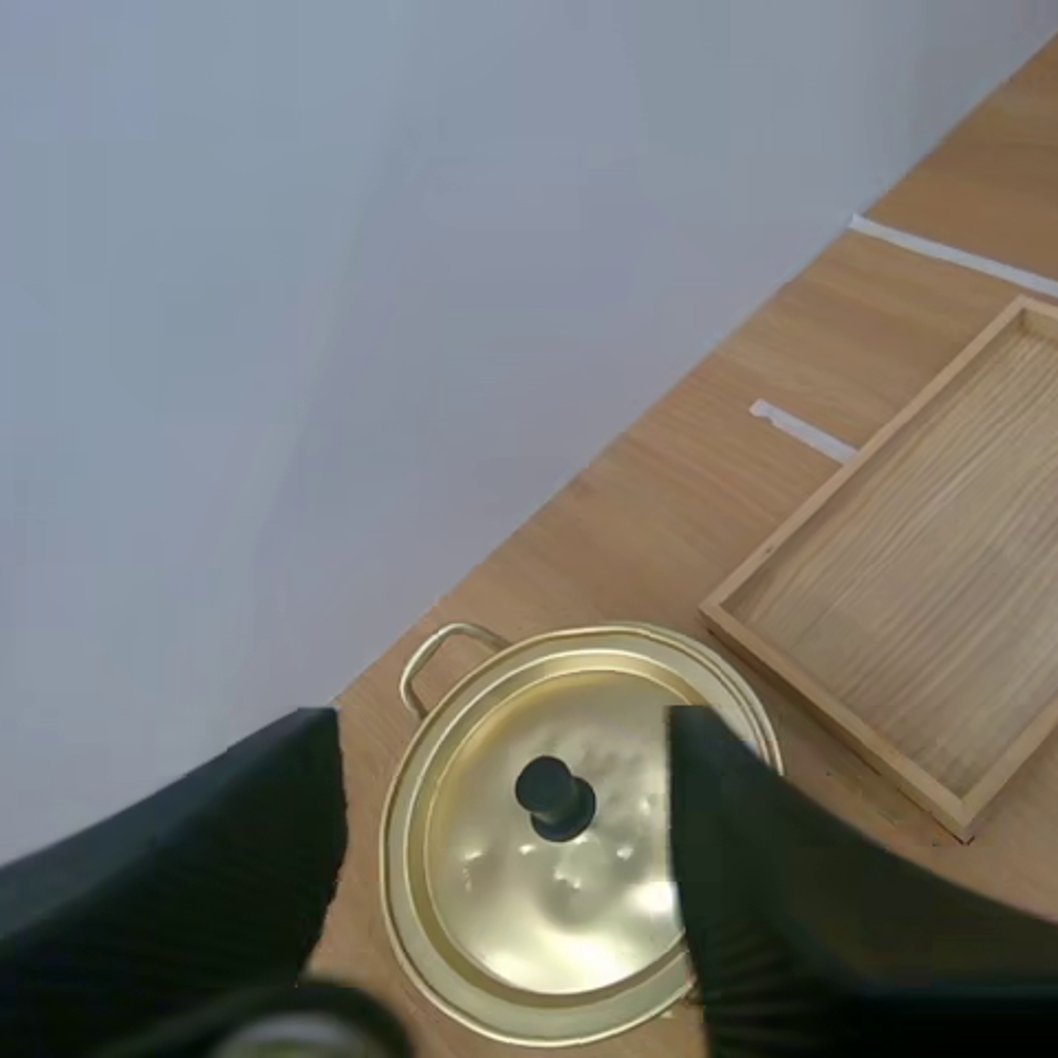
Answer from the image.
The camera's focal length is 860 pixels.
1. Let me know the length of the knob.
3.4 cm
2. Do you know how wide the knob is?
2.3 cm
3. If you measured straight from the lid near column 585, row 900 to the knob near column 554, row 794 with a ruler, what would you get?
4.1 cm
